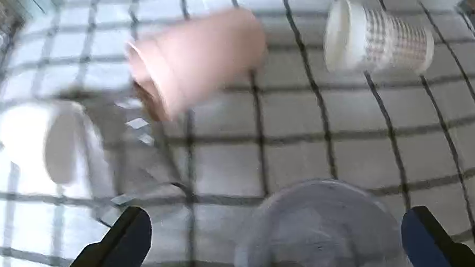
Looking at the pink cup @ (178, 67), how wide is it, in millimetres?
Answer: Probably around 62 mm.
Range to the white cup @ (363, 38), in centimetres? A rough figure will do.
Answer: The camera is 26 cm from the white cup @ (363, 38).
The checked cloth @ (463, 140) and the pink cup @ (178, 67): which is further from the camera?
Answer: That's the checked cloth.
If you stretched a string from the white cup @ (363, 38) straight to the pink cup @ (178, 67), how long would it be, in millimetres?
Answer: The distance is about 151 mm.
